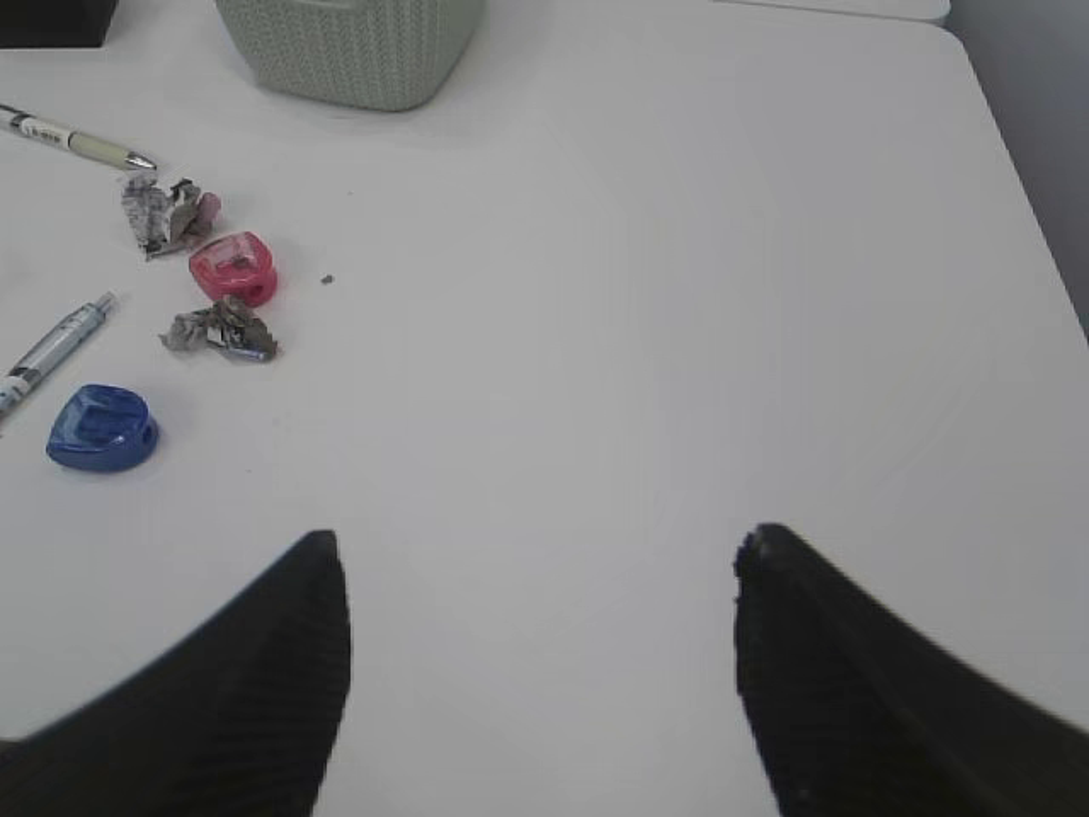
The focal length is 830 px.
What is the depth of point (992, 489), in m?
0.40
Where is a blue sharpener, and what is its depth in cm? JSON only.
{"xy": [102, 426], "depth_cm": 36.5}
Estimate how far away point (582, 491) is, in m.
0.38
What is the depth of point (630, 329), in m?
0.44
